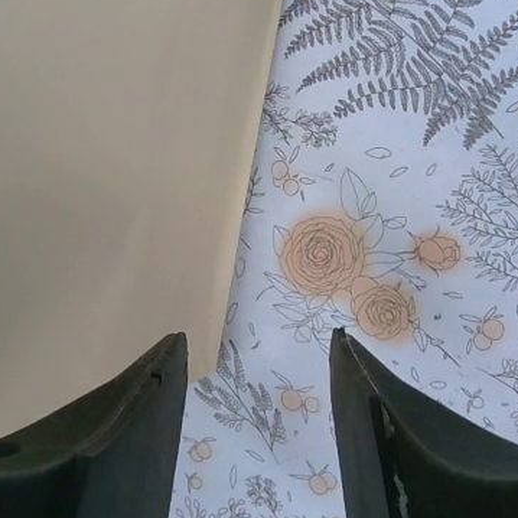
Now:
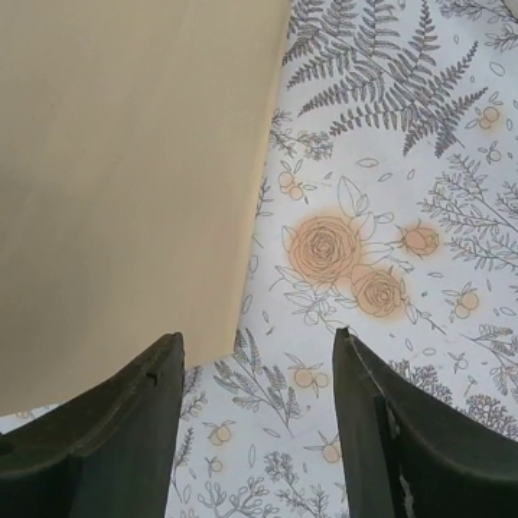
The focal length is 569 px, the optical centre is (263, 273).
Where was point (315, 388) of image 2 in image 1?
[304, 413]
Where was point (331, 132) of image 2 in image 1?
[335, 112]
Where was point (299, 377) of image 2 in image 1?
[286, 399]
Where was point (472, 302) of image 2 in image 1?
[496, 331]
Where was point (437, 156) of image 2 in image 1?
[467, 147]
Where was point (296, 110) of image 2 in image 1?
[294, 84]
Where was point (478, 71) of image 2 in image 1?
out of view
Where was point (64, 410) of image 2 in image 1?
on the gripper
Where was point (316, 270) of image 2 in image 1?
[311, 280]
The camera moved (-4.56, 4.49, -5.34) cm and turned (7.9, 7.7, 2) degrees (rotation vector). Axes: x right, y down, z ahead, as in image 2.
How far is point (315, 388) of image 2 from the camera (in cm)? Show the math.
In image 1: (304, 413)
Lens distortion: small
Corrected for the turn = (304, 413) rotated by (-7.9, -7.7, -2) degrees = (234, 499)
Disparity in y = 499 - 388 = 111 px
Pixels from centre = 499 - 273 = 226 px
Depth = (focal length * move down - pixels from centre * move ahead) / disparity = (569 * 4.49 - 226 * (-5.34)) / 111 = (2554.81 - (-1206.84)) / 111 = 3761.65 / 111 = 33.9 cm
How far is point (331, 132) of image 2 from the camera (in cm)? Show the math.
In image 1: (335, 112)
Lens distortion: small
Corrected for the turn = (335, 112) rotated by (-7.9, -7.7, -2) degrees = (253, 194)
Disparity in x = 253 - 331 = -78 px
Pixels from centre = 253 - 263 = -10 px
Depth = (focal length * move right - pixels from centre * move ahead) / disparity = (569 * (-4.56) - (-10) * (-5.34)) / (-78) = (-2594.64 - 53.4) / (-78) = -2648.04 / (-78) = 33.9 cm
